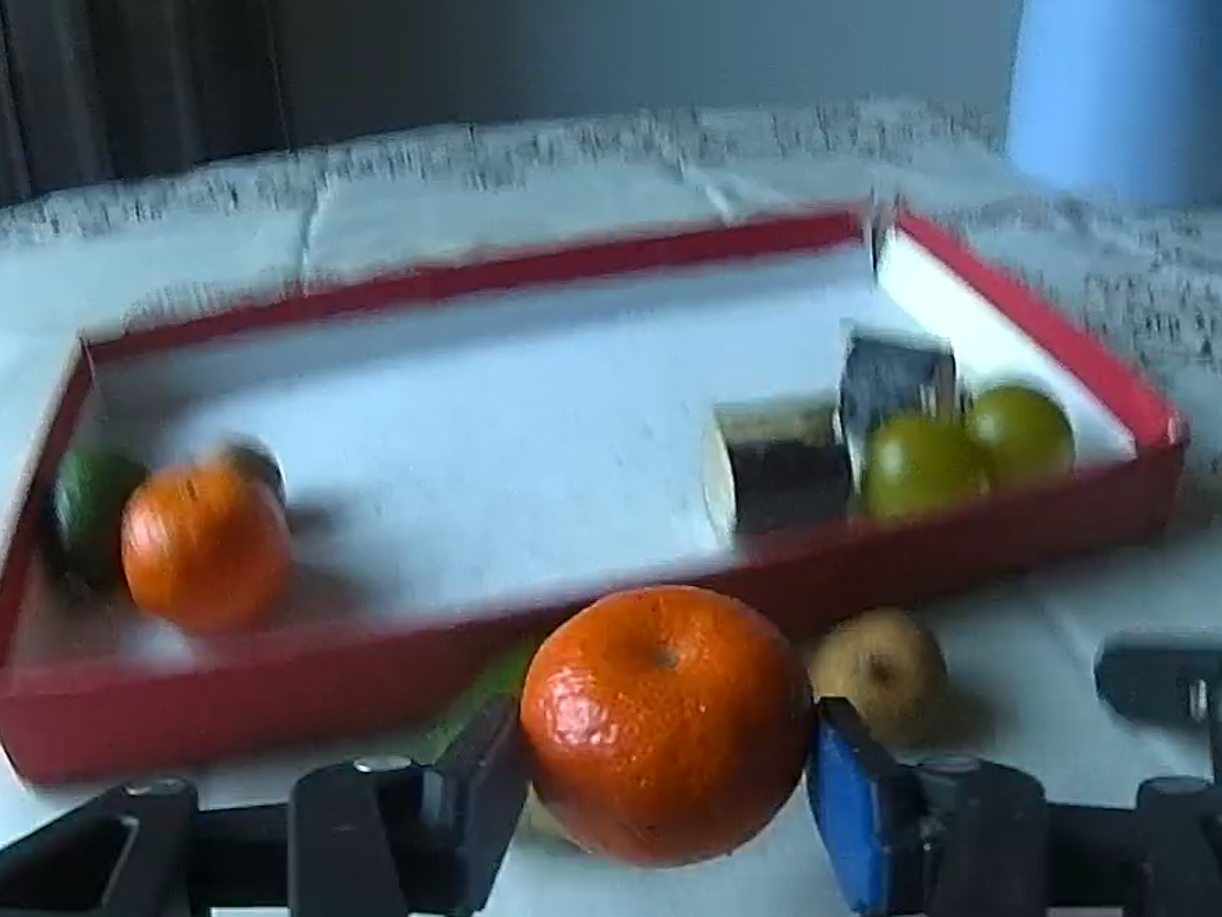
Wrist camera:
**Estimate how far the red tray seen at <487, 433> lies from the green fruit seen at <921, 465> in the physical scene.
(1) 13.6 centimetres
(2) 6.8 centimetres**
1

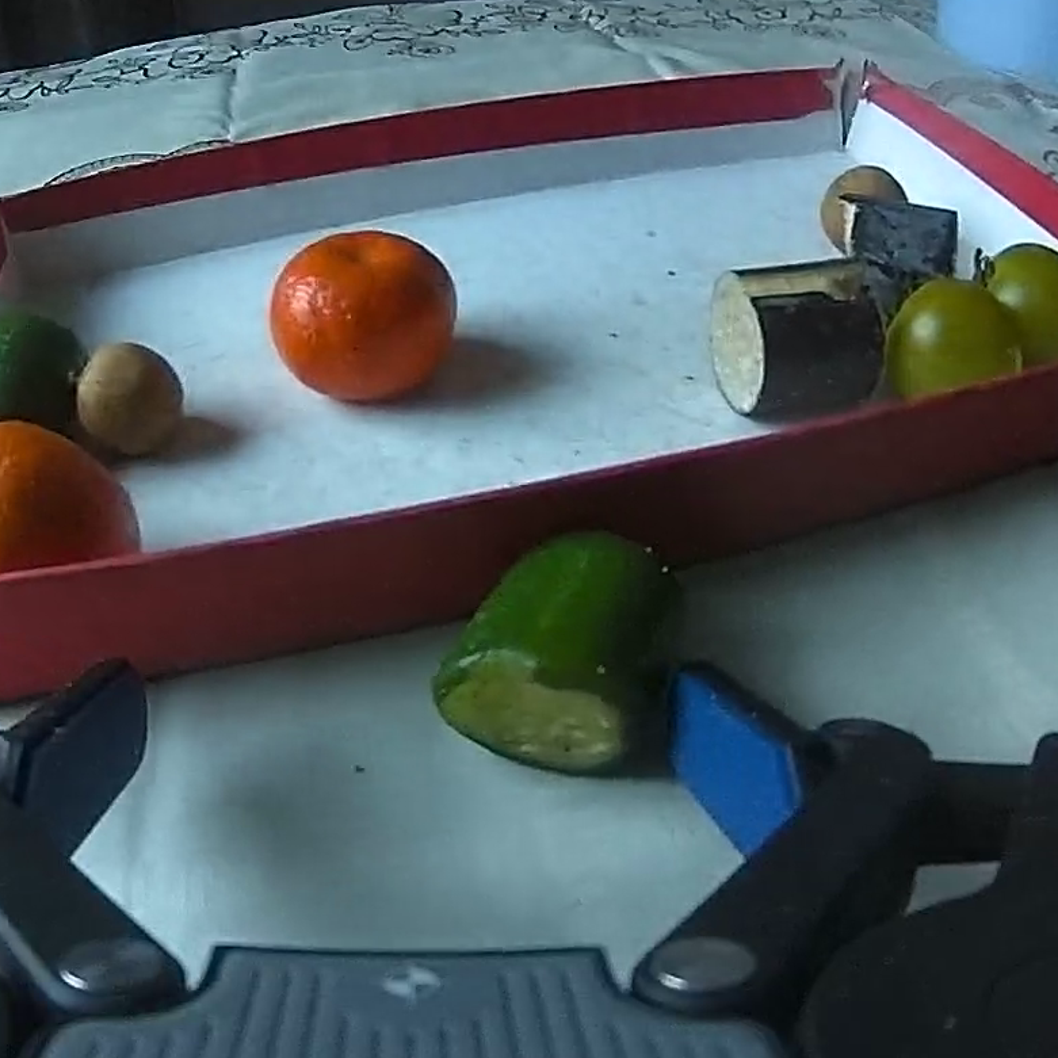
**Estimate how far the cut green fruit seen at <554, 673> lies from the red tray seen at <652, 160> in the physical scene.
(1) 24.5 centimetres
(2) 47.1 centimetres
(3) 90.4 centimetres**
1

